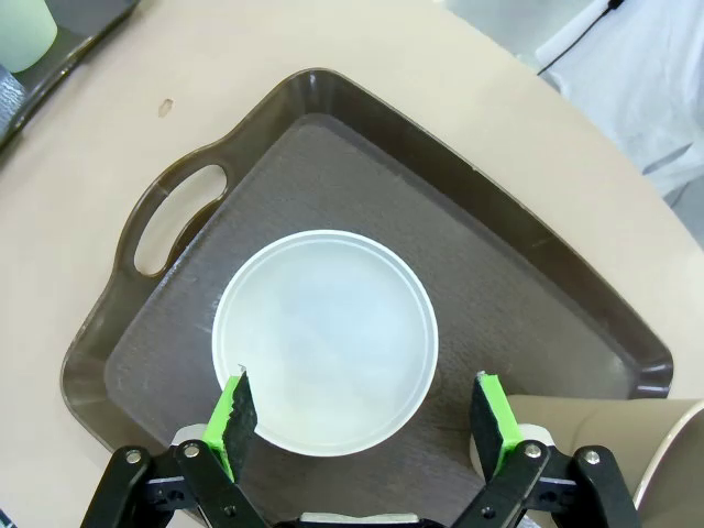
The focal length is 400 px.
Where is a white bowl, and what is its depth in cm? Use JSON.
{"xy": [325, 336], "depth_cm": 23.3}
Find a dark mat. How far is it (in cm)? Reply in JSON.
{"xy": [331, 177], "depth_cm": 26.4}
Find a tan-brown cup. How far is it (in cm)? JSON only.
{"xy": [649, 463], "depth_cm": 9.6}
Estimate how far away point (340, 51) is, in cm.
28.6
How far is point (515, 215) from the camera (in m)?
0.259
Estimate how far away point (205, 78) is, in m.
0.268
